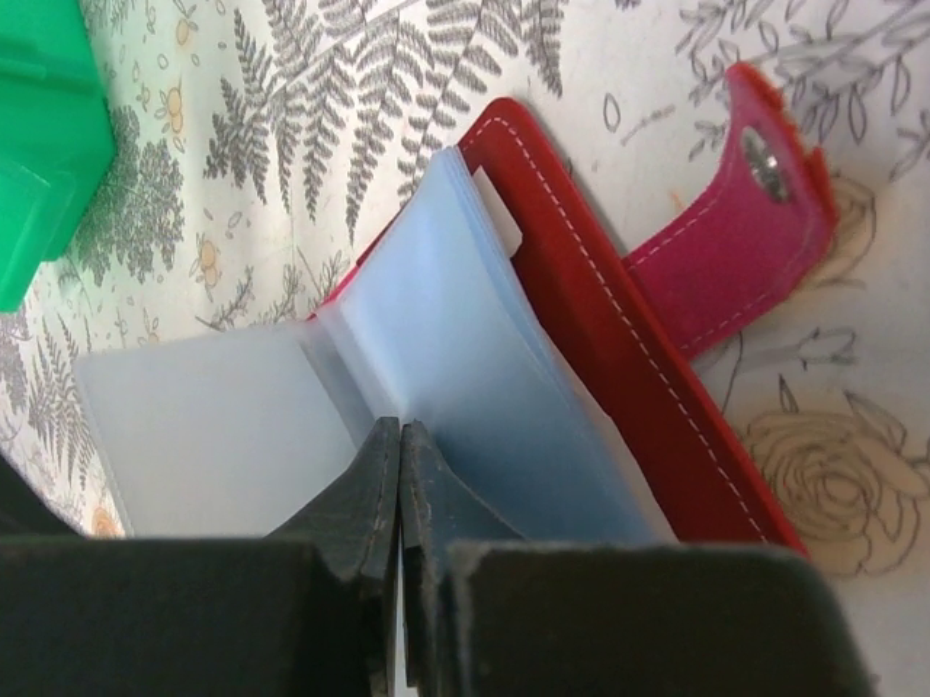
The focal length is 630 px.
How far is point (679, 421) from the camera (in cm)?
10.7
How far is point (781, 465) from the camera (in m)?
0.10
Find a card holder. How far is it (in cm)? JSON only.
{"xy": [597, 365], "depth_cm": 11.7}
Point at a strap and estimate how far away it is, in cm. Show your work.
Pixel: (750, 233)
Opposite edges: (677, 345), (795, 126)
Size in pixels = √((795 - 677)² + (345 - 126)²) = 249 px
Actual size ≈ 3.7 cm
Distance from the camera = focal length × actual size / size in pixels = 630 × 3.7 / 249 = 9.4 cm
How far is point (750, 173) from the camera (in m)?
0.10
